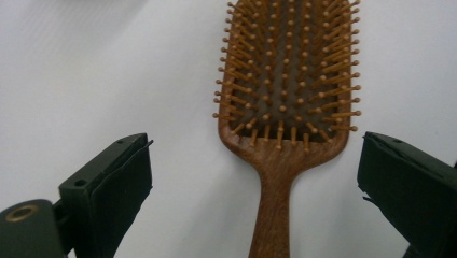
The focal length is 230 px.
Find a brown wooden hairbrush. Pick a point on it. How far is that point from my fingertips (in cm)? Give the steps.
Where the fingertips would meet: at (248, 144), depth ≈ 11.4 cm
Brown wooden hairbrush: at (285, 100), depth ≈ 14.2 cm
Ahead = object depth - fingertip depth = 14.2 - 11.4 = 2.8 cm
Right of the fingertips ≈ 2.5 cm
Down from the fingertips ≈ -2.5 cm
Straight-line distance = √(ahead² + right² + down²) = √(2.8² + 2.5² + (-2.5)²) = 4.5 cm
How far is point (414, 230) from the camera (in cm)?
6.9
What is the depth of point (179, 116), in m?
0.178
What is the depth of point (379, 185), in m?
0.082
